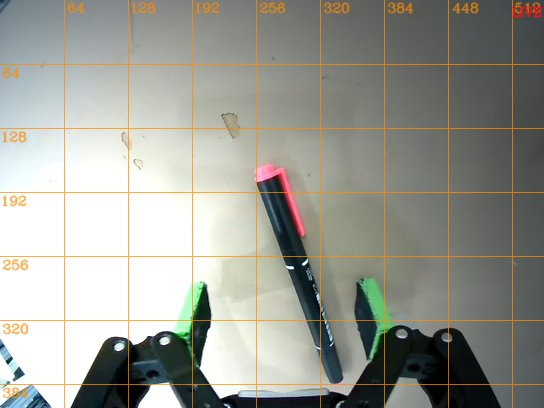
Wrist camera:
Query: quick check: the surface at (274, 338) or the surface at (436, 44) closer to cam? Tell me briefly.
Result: Closer: the surface at (436, 44)
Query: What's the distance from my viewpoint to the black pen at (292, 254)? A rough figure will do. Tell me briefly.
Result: 14 centimetres, roughly.
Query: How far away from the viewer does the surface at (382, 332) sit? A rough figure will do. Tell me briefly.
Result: 10 centimetres.
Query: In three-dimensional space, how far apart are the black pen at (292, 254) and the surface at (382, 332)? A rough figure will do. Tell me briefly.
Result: About 5 centimetres, straight-line.
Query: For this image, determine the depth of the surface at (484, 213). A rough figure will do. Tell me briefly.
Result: Roughly 13 centimetres.
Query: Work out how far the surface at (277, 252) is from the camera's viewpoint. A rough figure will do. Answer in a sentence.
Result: That's 15 centimetres.
